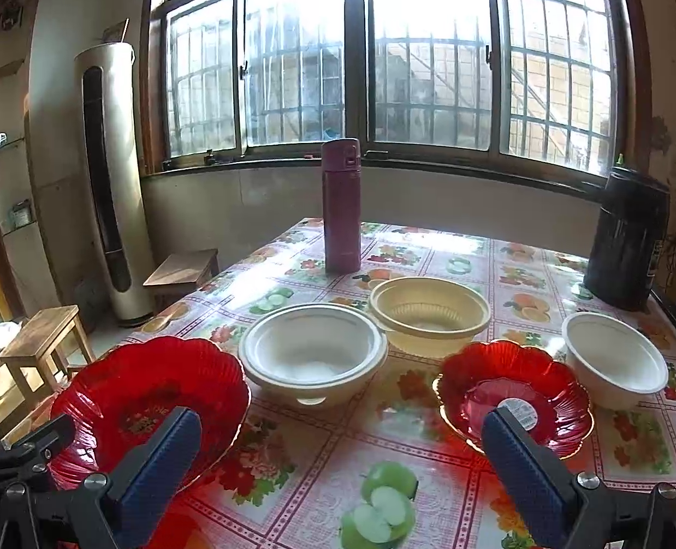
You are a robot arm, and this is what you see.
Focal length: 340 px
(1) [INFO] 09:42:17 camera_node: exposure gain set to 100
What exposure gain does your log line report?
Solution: 100
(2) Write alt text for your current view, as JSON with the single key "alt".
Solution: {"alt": "A table set with assorted bowls and dishes in a room with a wide window, seen from a robot's camera."}
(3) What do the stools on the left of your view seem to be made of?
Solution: Wood
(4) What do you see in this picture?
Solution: Several bowls and red scalloped dishes sit with a tall bottle and a dark flask on a patterned tablecloth, in front of barred windows, with two gripper fingers at the bottom edge.
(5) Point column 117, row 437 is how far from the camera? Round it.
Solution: Somewhere near 24 cm.
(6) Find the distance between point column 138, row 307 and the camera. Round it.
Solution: 179 cm, roughly.
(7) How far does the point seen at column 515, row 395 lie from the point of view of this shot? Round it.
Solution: It's 29 cm away.
